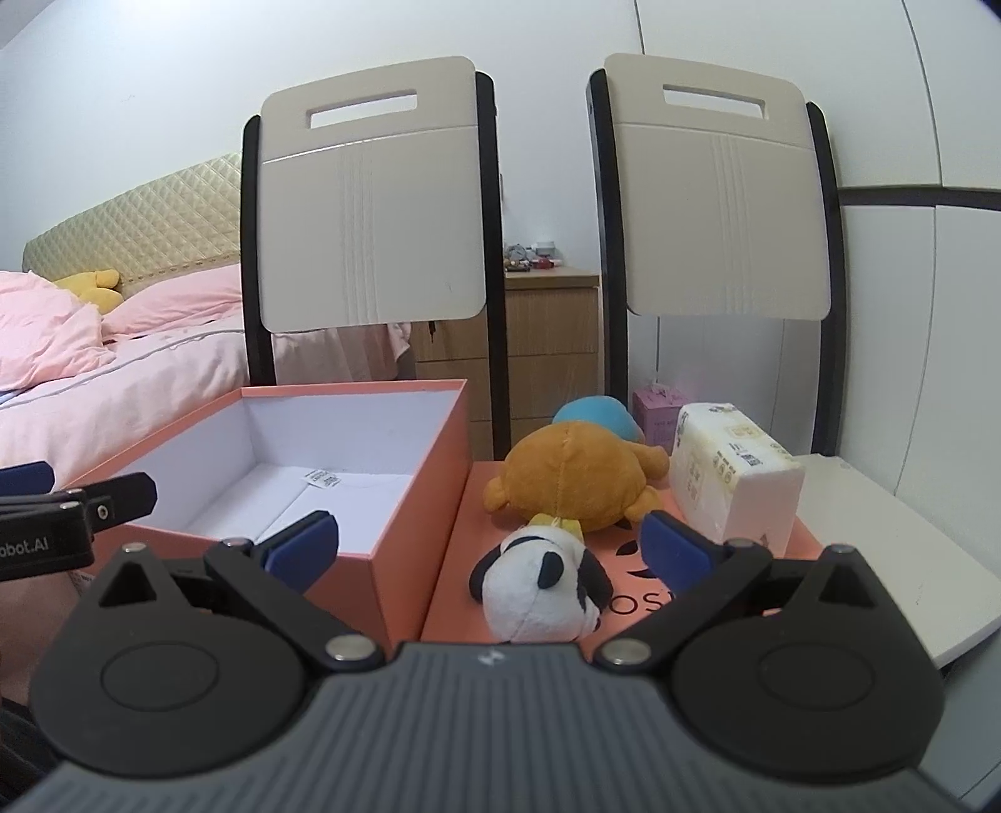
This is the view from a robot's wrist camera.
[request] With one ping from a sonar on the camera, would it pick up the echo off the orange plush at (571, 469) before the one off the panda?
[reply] No.
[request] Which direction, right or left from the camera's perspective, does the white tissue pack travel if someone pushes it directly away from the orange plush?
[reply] Right.
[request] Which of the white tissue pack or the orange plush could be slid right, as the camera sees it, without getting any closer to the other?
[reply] The white tissue pack.
